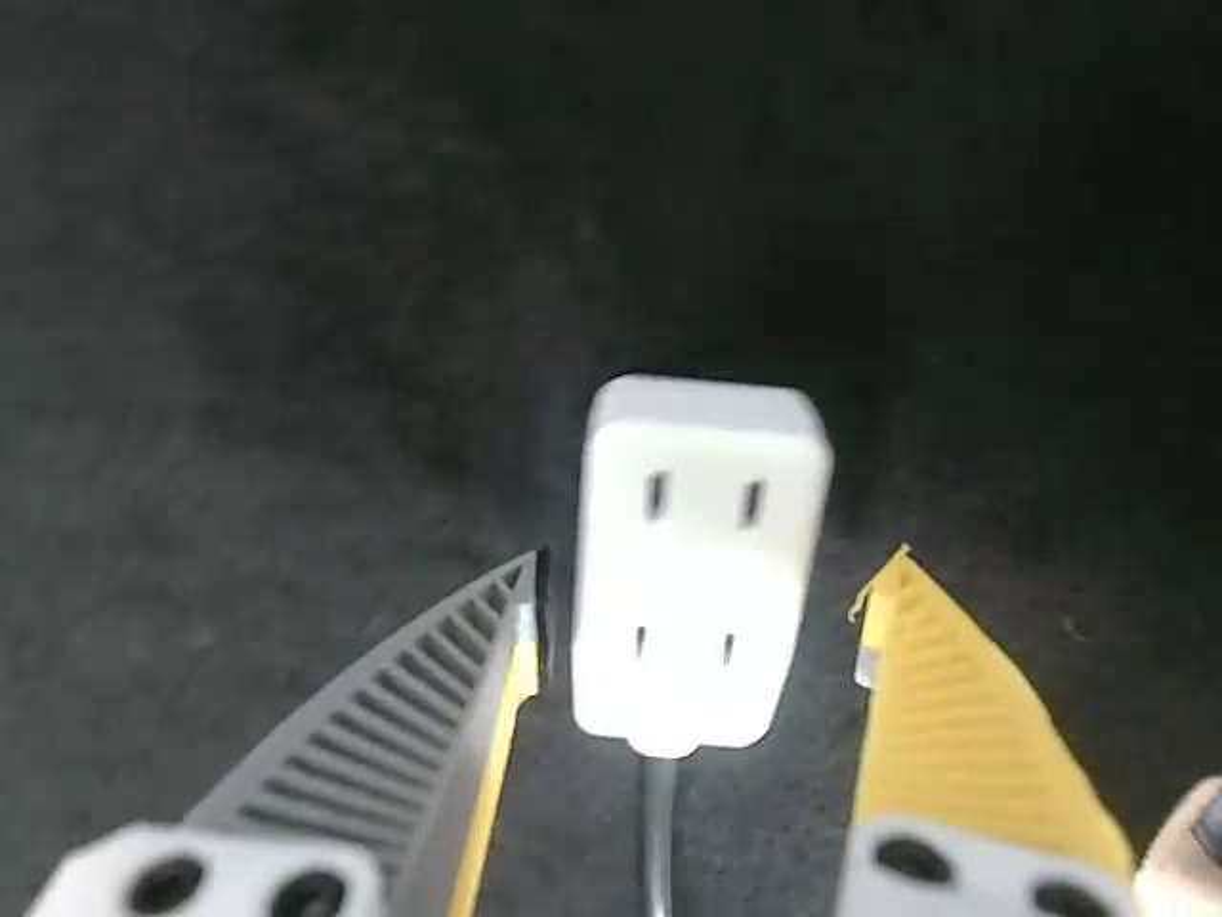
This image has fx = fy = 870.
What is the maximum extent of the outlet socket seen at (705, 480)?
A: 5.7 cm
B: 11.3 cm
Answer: A
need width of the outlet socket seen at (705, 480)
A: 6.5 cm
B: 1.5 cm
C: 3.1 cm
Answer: C
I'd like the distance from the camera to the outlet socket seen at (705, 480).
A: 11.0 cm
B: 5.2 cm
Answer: A
